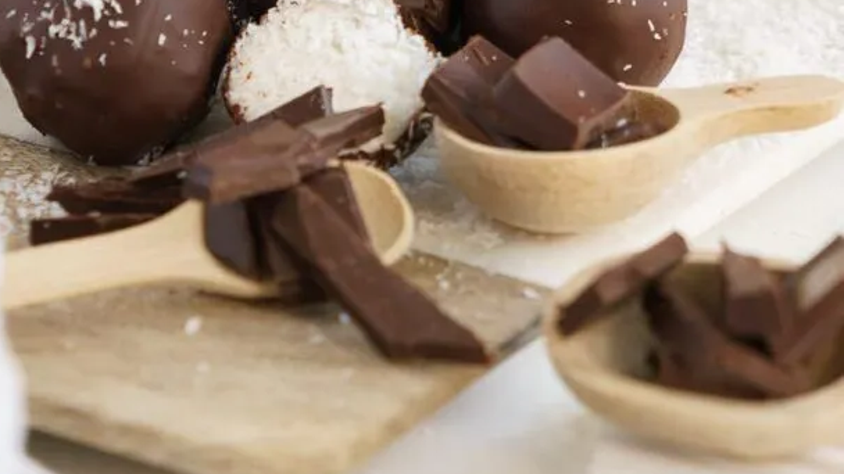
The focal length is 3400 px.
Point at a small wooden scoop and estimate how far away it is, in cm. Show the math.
Position in the image: (182, 254)
Edge pixels: (2, 284), (412, 214)
Apparent size = √((412 - 2)² + (284 - 214)²) = 416 px
True size ≈ 5.9 cm
Distance from the camera = focal length × true size / apparent size = 3400 × 5.9 / 416 = 48.2 cm
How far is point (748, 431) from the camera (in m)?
0.443
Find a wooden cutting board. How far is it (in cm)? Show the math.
Position in the image: (231, 362)
Edge pixels: (10, 326), (456, 394)
Apparent size = √((456 - 10)² + (394 - 326)²) = 451 px
True size ≈ 6.2 cm
Distance from the camera = focal length × true size / apparent size = 3400 × 6.2 / 451 = 46.7 cm
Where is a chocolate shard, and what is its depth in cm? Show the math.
Position in the image: (367, 283)
Edge pixels: (275, 201), (485, 363)
Apparent size = √((485 - 275)² + (363 - 201)²) = 265 px
True size ≈ 3.7 cm
Distance from the camera = focal length × true size / apparent size = 3400 × 3.7 / 265 = 47.5 cm
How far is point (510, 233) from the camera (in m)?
0.508
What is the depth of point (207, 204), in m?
0.478
